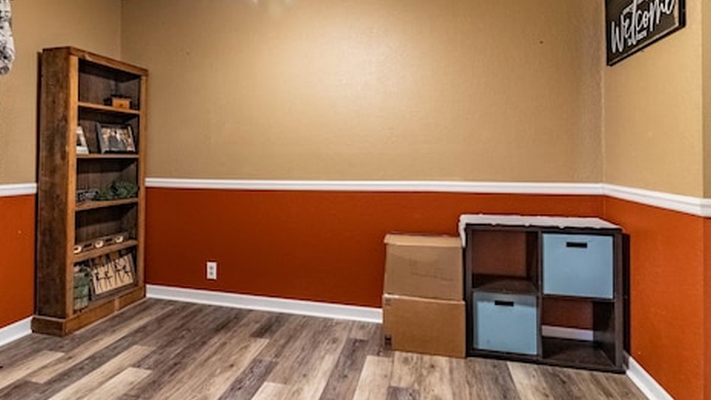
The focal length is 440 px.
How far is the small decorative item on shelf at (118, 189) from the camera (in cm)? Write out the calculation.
Edge pixels: (97, 192), (139, 188)
Physical span ≈ 32.1 cm
Apparent span = √((139 − 97)² + (192 − 188)²) = 42 px
Depth = focal length × physical span / apparent span = 440 × 32.1 / 42 = 336.3 cm
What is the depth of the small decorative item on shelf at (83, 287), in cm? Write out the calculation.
Edge pixels: (81, 265), (81, 309)
Physical span ≈ 29.4 cm
Apparent span = 309 − 265 = 44 px
Depth = focal length × physical span / apparent span = 440 × 29.4 / 44 = 294.0 cm
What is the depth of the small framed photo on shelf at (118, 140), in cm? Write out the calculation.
Edge pixels: (97, 139), (134, 139)
Physical span ≈ 28.6 cm
Apparent span = 134 − 97 = 37 px
Depth = focal length × physical span / apparent span = 440 × 28.6 / 37 = 340.1 cm
